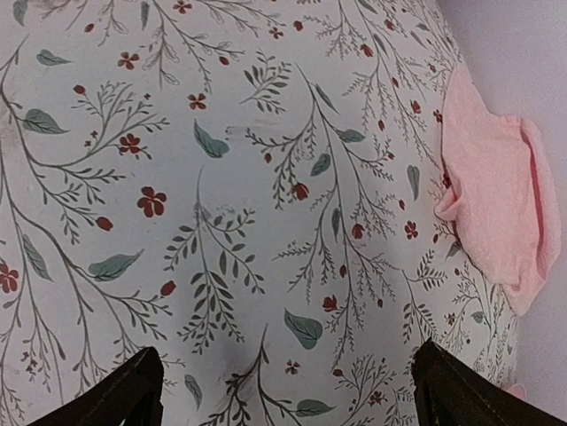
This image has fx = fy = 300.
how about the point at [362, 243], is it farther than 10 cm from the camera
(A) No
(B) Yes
B
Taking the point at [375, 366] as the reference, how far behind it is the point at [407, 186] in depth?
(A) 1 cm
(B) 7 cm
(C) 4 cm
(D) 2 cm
C
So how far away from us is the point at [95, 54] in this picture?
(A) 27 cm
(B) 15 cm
B
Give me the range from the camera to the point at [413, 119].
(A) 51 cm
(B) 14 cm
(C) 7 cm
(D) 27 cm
D
